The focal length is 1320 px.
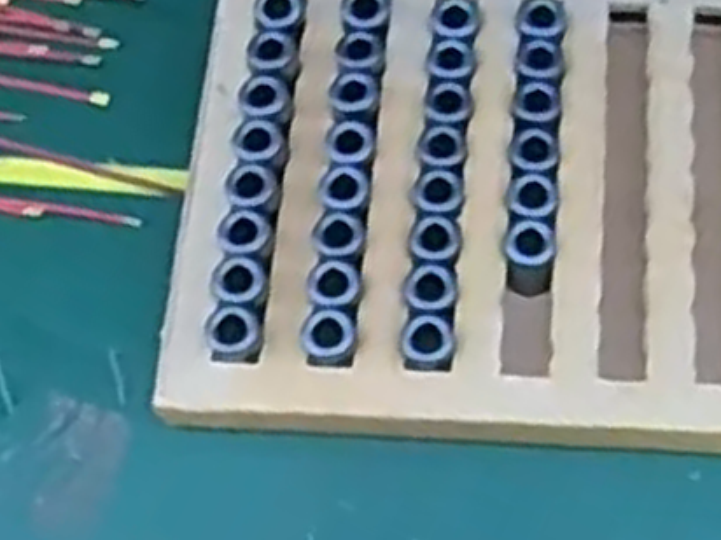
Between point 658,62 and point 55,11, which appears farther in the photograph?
point 55,11

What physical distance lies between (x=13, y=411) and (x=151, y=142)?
107 millimetres

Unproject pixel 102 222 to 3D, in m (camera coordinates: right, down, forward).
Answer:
(-0.090, -0.017, 0.482)

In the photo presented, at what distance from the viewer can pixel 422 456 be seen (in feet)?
1.406

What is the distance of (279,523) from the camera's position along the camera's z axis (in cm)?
43.0

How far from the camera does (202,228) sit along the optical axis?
1.477ft

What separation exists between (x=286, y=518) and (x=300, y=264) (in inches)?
3.27

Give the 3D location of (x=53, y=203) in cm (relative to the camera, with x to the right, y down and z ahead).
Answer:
(-10.9, -2.4, 48.8)

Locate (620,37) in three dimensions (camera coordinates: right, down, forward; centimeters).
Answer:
(9.4, -8.4, 46.9)

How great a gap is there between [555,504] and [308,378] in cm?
8.9

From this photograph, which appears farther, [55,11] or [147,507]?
[55,11]

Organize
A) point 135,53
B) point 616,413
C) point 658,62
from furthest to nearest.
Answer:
point 135,53 > point 658,62 > point 616,413

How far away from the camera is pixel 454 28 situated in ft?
1.522

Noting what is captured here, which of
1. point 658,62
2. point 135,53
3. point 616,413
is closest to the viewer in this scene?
point 616,413

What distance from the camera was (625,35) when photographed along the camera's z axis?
0.469 meters

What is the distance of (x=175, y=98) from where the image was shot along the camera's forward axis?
49.8 cm

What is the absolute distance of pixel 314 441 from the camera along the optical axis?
1.428 ft

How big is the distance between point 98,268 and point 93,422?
0.183 feet

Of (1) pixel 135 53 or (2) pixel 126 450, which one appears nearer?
(2) pixel 126 450

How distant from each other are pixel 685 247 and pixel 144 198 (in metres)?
0.192

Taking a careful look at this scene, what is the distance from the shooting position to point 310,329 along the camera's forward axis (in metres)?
0.424

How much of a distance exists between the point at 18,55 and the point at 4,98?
18mm

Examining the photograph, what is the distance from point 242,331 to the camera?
16.88 inches
